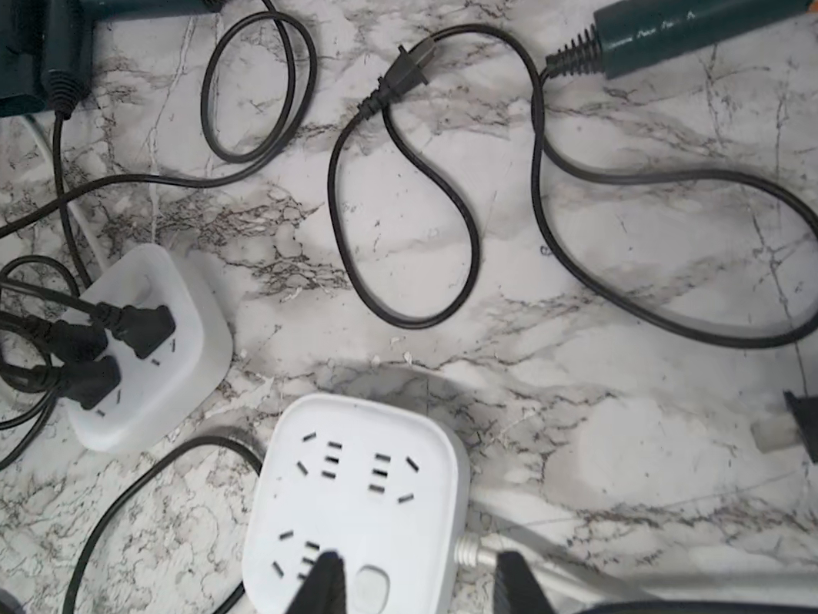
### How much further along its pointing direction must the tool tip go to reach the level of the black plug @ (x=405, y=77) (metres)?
~0.274 m

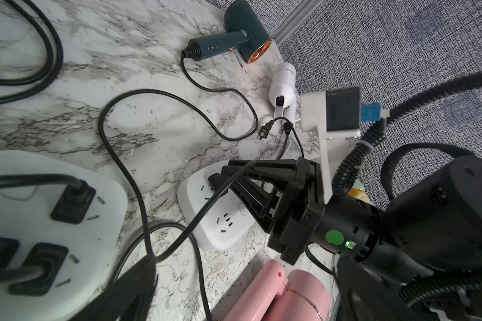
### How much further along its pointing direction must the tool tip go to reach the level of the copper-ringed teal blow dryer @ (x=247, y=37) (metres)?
~0.422 m

